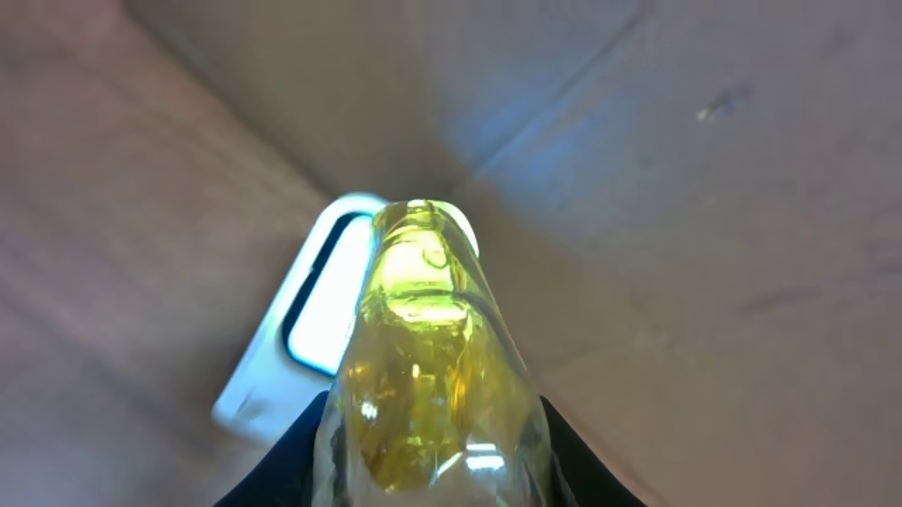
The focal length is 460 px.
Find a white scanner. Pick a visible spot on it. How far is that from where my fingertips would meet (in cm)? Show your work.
Where the fingertips would meet: pixel (446, 419), depth ≈ 9.5 cm
White scanner: pixel (305, 331), depth ≈ 21.6 cm
Ahead = object depth − fingertip depth = 21.6 − 9.5 = 12.1 cm
Right of the fingertips ≈ -6.7 cm
Down from the fingertips ≈ 0.3 cm
Distance = √(ahead² + right² + down²) = √(12.1² + (-6.7)² + 0.3²) = 13.8 cm
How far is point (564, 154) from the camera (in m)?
0.223
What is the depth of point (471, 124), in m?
0.242
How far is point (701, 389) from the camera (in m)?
0.278
